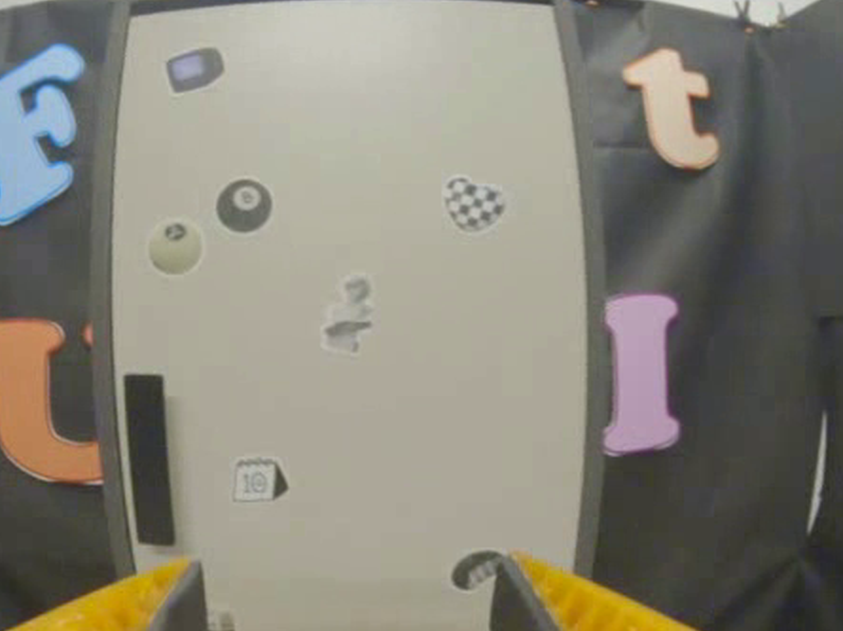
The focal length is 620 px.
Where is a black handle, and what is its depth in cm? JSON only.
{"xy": [146, 459], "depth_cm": 44.2}
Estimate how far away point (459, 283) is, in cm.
44.4
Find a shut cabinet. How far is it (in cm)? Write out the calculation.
Location: (349, 396)
Opposite edges: (113, 385), (598, 379)
Apparent size = sqrt((598 - 113)^2 + (385 - 379)^2) = 485 px
Actual size: about 36.4 cm
Depth = focal length * actual size / apparent size = 620 * 36.4 / 485 = 46.5 cm
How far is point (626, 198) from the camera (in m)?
0.970
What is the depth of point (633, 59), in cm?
97.3
